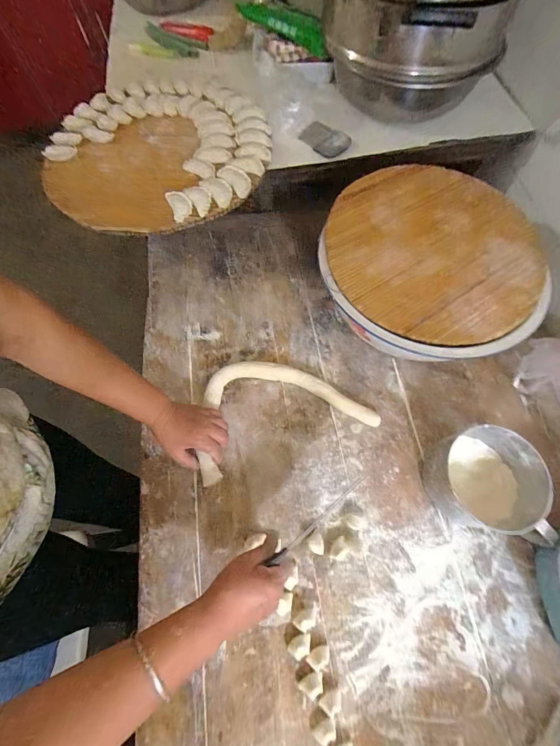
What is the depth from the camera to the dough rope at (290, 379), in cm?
57.5
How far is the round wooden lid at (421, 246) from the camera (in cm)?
55.9
